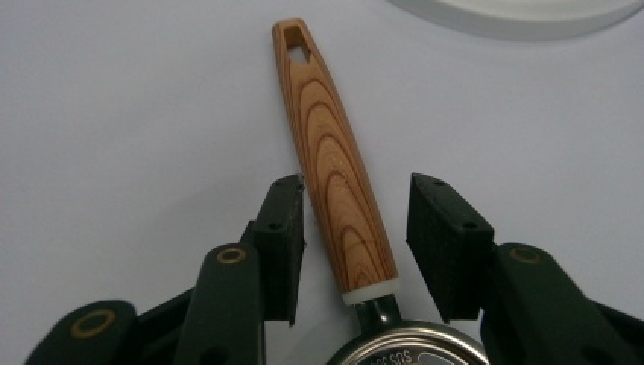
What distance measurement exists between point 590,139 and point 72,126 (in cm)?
22.9

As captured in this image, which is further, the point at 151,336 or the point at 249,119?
the point at 249,119

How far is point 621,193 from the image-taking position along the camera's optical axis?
13.9 cm

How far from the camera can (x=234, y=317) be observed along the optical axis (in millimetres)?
52

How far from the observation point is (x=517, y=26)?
0.155 meters

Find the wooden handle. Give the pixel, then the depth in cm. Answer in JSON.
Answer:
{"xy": [334, 160], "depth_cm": 12.0}

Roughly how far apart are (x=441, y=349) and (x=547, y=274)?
5.8 cm

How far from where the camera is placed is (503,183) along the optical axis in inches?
5.46

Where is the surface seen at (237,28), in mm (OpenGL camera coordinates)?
(-41, 75, -160)

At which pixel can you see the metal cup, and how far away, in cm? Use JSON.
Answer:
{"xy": [410, 350], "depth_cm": 10.6}

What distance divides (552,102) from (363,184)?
4.10 inches

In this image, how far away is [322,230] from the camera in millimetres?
118

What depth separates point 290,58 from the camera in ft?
0.461

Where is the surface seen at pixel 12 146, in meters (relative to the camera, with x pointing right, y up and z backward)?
(-0.131, 0.015, -0.139)

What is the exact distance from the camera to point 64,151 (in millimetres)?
139

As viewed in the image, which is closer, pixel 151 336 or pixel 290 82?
pixel 151 336

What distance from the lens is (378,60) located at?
6.15 inches

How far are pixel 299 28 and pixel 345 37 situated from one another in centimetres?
2.5

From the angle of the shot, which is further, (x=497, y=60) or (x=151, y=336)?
(x=497, y=60)
